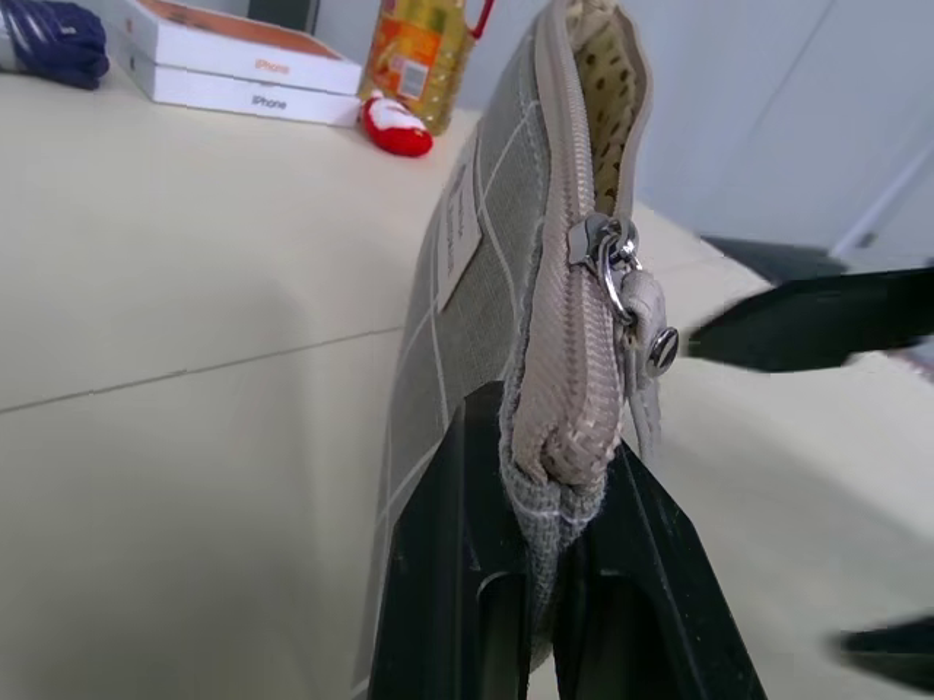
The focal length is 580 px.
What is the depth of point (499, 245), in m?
0.122
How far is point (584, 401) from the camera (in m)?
0.063
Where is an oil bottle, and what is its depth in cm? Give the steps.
Position in the image: (423, 37)
Opposite edges: (373, 34), (465, 68)
Size in the image = √((465 − 373)² + (68 − 34)²) = 98 px
Actual size ≈ 9.9 cm
Depth = focal length × actual size / size in the image = 580 × 9.9 / 98 = 58.6 cm
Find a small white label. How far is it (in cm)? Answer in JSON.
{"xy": [458, 232], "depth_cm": 14.4}
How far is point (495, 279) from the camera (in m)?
0.119
